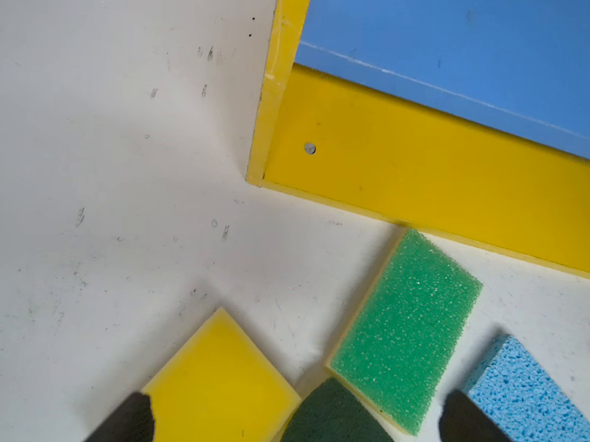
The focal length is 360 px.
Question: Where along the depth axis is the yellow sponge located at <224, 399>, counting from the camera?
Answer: 199 millimetres

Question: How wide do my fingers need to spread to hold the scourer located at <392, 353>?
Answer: 69 millimetres

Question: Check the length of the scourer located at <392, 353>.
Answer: 114 millimetres

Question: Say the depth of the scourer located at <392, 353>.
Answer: 236 millimetres

